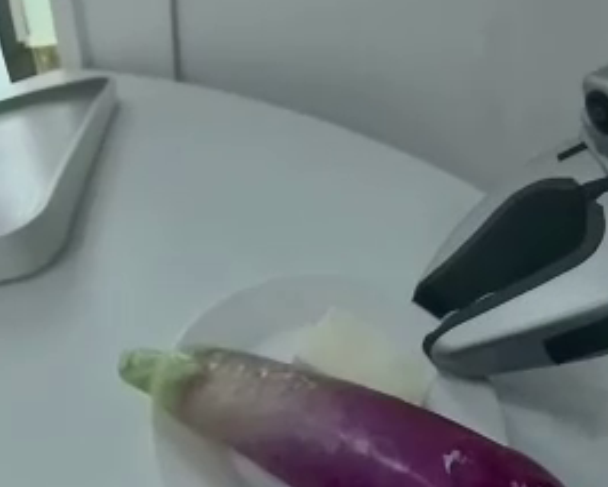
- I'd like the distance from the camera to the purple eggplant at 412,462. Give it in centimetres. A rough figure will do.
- 9 cm
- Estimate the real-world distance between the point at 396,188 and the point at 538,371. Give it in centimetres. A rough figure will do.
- 19 cm
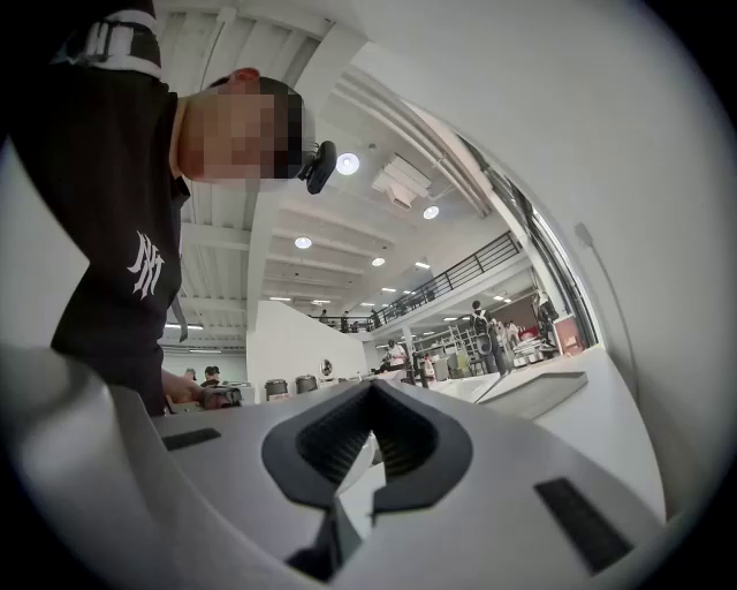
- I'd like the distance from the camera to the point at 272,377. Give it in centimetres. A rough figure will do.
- 384 cm
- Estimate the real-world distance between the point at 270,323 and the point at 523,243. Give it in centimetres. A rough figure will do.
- 724 cm
